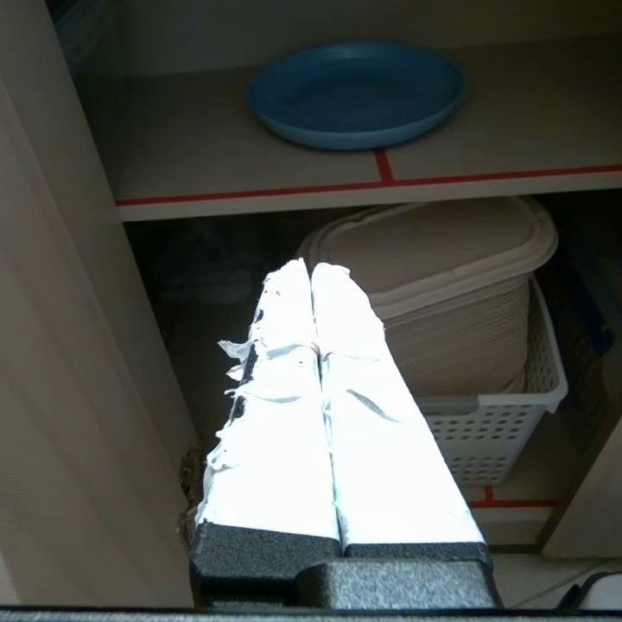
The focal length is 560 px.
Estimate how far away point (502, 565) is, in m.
0.689
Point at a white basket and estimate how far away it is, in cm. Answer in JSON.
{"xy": [485, 424], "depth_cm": 57.1}
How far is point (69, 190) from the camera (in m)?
0.351
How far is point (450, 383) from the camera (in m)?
0.579
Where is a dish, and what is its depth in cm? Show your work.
Pixel: (357, 93)
Endpoints: (247, 96), (464, 96)
Size in the image = 464 − 247 = 217 px
Physical size ≈ 19.5 cm
Depth = focal length × physical size ÷ size in the image = 560 × 19.5 ÷ 217 = 50.3 cm
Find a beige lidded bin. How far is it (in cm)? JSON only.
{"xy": [443, 284], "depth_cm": 49.0}
